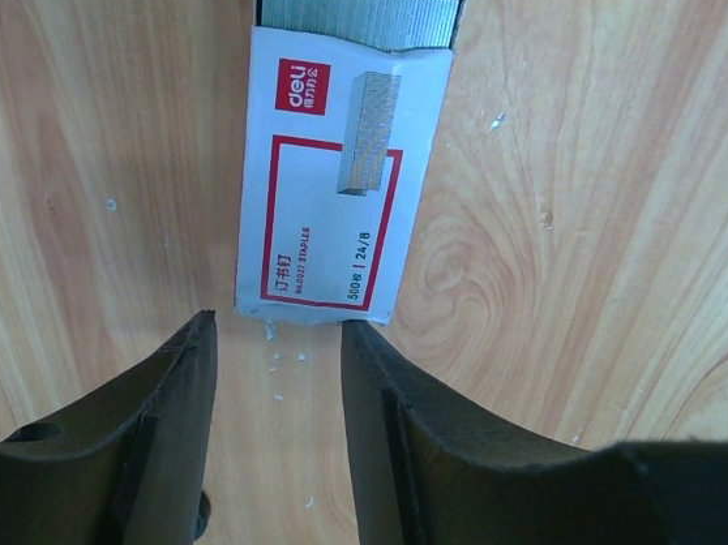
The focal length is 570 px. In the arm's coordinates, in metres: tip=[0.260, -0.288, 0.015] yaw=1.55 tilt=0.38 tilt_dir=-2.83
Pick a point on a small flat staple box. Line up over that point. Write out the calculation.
Small flat staple box: pixel (333, 189)
Where the gripper would land: (280, 311)
Error right in the image: about 0.012 m
Error up in the image: about 0.043 m
Image right, in the arm's axes = (cos(yaw), sin(yaw)) = (cos(1.55), sin(1.55)) = (0.021, 1.000)
Image up, in the arm's axes = (-sin(yaw), cos(yaw)) = (-1.000, 0.021)
Move = error right * image right + error up * image up = 0.012 * (0.021, 1.000) + 0.043 * (-1.000, 0.021) = (-0.043, 0.013) m
New position = tip + move = (0.260, -0.288) + (-0.043, 0.013) = (0.217, -0.275) m
Distance to move = sqrt((-0.043)^2 + 0.013^2) = 0.045 m
Already lined up (within 0.02 m)? 0.045 >= 0.02, so no
